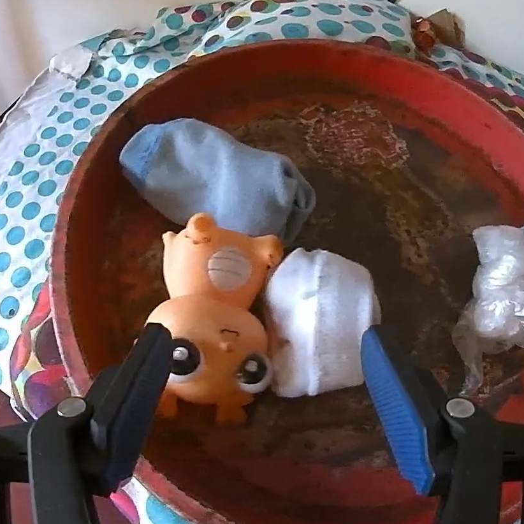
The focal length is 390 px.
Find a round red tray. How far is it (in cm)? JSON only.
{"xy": [407, 160], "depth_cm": 26.3}
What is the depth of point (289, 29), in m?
0.315
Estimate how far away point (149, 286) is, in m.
0.193
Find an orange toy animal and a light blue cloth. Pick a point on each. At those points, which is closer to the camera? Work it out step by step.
Orange toy animal: pixel (216, 272), depth: about 15.6 cm
Light blue cloth: pixel (184, 166), depth: about 18.9 cm
Depths: 15.6 < 18.9
Closer: orange toy animal
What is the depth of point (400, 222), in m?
0.231
